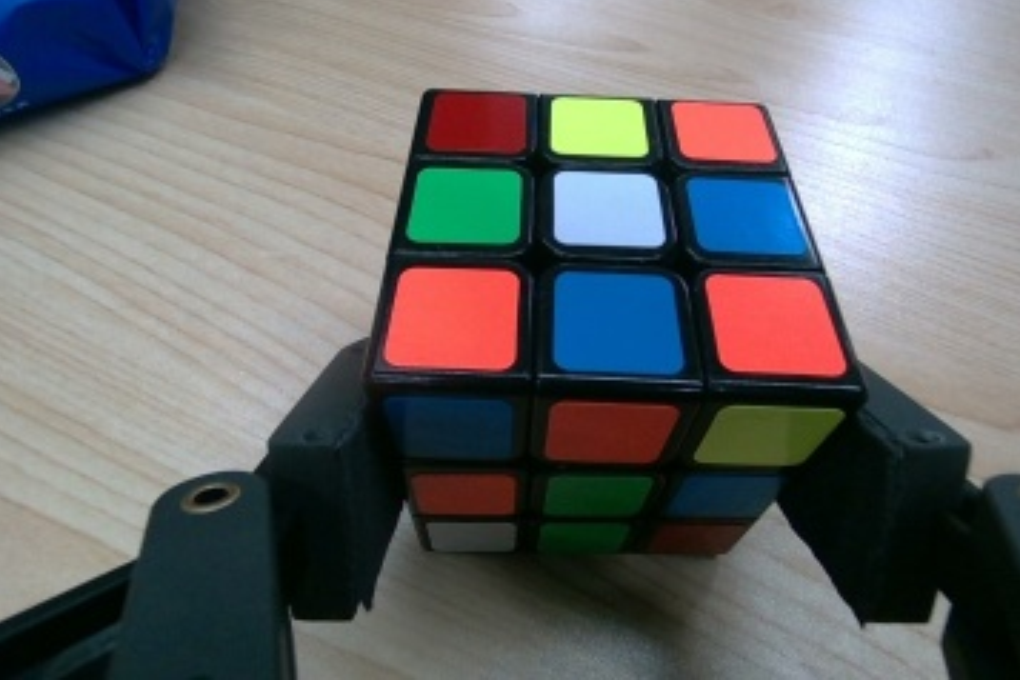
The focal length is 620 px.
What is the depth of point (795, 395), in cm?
6.5
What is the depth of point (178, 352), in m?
0.132
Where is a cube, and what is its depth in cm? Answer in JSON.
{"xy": [604, 238], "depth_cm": 7.4}
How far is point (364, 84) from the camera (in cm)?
19.6
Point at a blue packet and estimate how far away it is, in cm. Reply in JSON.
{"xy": [32, 44], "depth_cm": 16.1}
